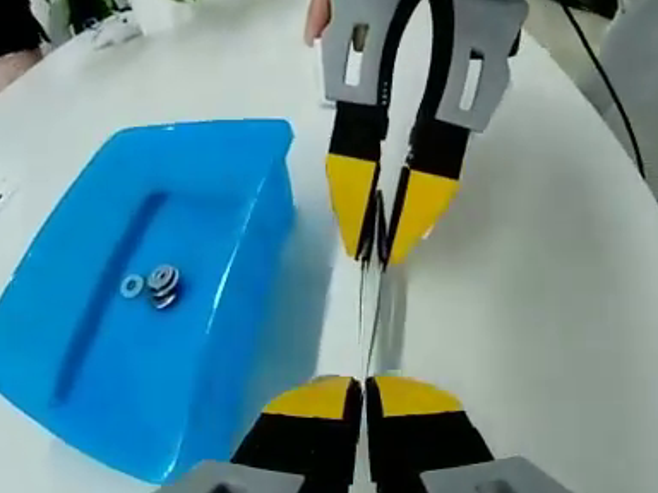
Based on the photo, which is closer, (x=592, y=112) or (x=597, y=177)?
(x=597, y=177)

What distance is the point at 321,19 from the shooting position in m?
0.132

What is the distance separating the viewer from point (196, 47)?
1.434ft

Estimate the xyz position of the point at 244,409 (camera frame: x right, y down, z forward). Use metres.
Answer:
(-0.036, 0.069, 0.137)

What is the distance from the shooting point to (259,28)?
45.9cm

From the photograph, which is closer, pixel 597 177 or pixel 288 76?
pixel 597 177

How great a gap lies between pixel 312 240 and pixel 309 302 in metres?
0.038

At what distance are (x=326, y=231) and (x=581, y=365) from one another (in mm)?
148

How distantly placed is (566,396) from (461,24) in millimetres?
163

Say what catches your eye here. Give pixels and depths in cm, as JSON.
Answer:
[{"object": "container", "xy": [88, 368], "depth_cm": 14.8}, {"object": "tweezers", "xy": [370, 305], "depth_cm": 16.5}]

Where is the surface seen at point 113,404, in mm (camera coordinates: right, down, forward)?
(-102, 76, 137)

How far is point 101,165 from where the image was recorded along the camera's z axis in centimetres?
18.3

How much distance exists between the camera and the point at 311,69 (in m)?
0.336

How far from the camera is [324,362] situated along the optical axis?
149 millimetres

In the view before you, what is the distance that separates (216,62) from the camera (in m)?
0.381

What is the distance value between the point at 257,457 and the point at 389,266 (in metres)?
0.124

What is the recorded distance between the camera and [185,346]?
15.6 cm

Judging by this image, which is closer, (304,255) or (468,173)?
(304,255)
